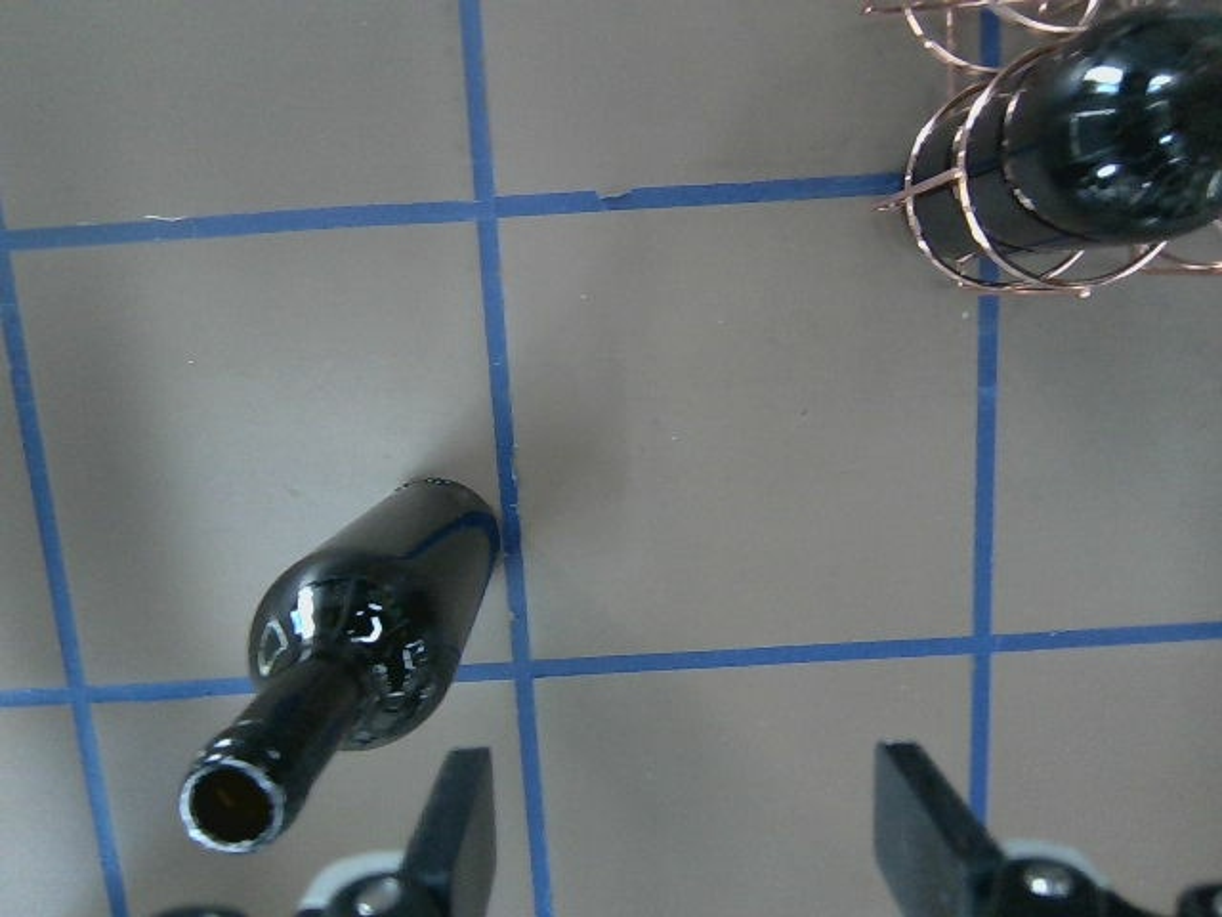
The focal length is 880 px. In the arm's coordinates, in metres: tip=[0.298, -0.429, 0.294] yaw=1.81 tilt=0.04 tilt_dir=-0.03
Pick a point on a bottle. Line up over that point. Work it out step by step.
Bottle: pixel (358, 631)
Where the gripper would land: (646, 495)
Error right in the image: about -0.098 m
Error up in the image: about -0.013 m
Image right, in the arm's axes = (cos(yaw), sin(yaw)) = (cos(1.81), sin(1.81)) = (-0.237, 0.972)
Image up, in the arm's axes = (-sin(yaw), cos(yaw)) = (-0.972, -0.237)
Move = error right * image right + error up * image up = -0.098 * (-0.237, 0.972) + (-0.013) * (-0.972, -0.237) = (0.036, -0.092) m
Target = tip + move = (0.298, -0.429) + (0.036, -0.092) = (0.334, -0.521) m
Distance to move = sqrt(0.036^2 + (-0.092)^2) = 0.099 m
Lined up already (within 0.02 m)? 0.099 >= 0.02, so no
